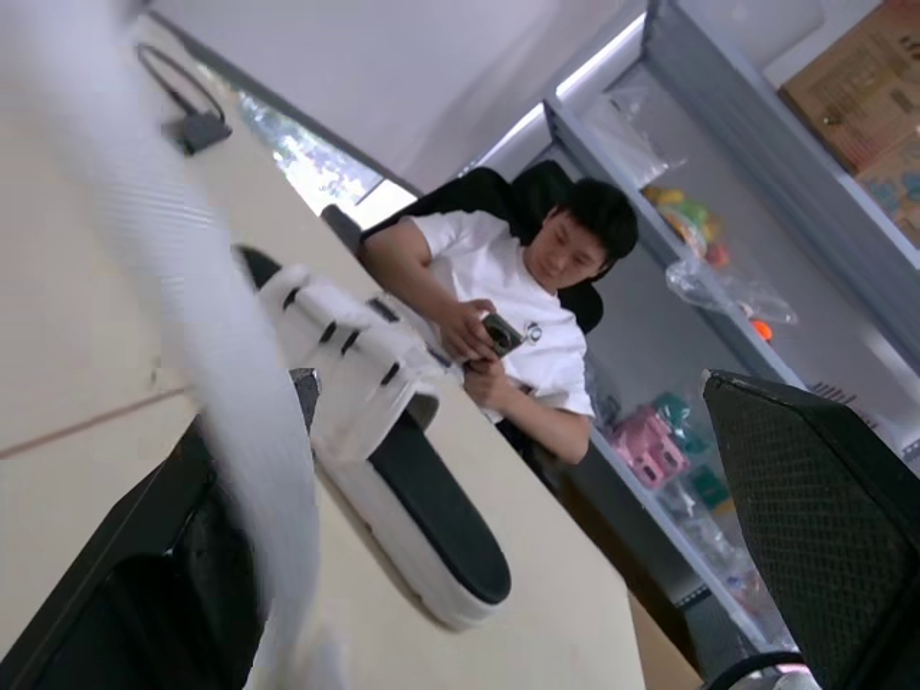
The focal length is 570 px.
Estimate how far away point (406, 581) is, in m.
0.305
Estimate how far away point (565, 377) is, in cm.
122.9
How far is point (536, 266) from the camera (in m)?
1.238
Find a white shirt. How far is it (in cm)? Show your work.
Location: (477, 259)
Endpoints: (444, 215), (591, 415)
Span in the image = sqrt((591 - 444)**2 + (415 - 215)**2) = 248 px
Actual span ~ 54.1 cm
Depth = focal length * actual span / span in the image = 570 * 54.1 / 248 = 124.3 cm
